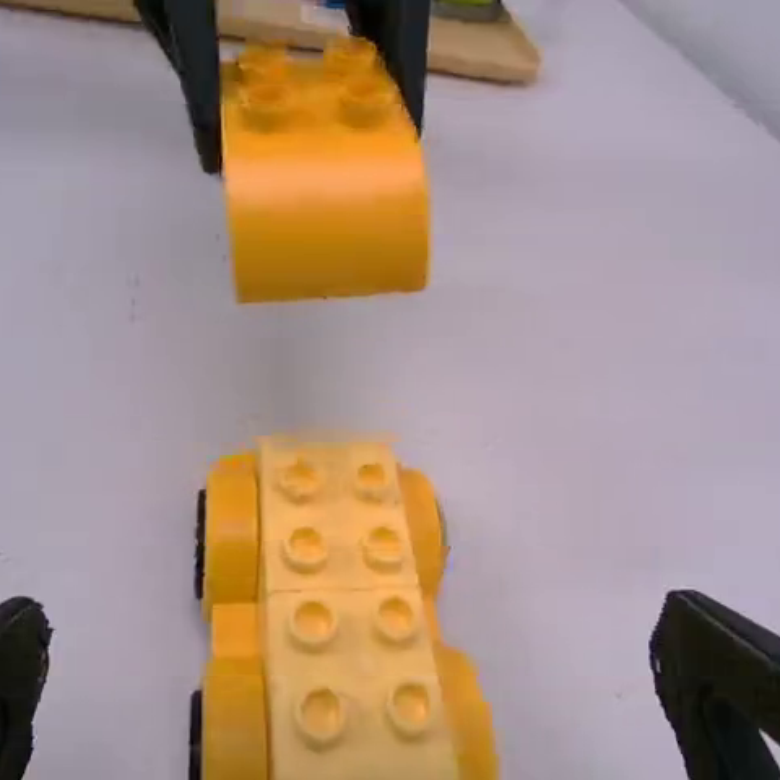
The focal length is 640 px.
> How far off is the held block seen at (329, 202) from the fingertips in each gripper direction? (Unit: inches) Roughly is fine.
0 inches left, 2 inches up, 1 inch forward
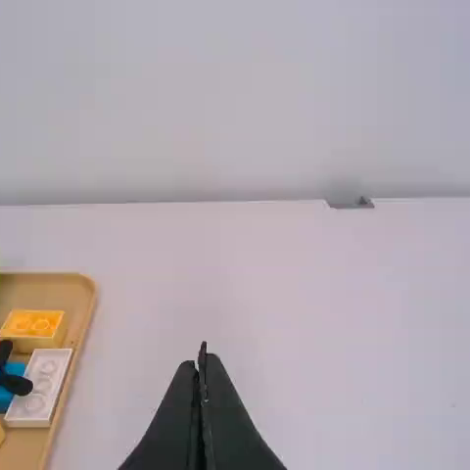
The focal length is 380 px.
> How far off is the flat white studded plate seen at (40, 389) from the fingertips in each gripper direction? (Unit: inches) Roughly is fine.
5 inches left, 6 inches down, 5 inches forward
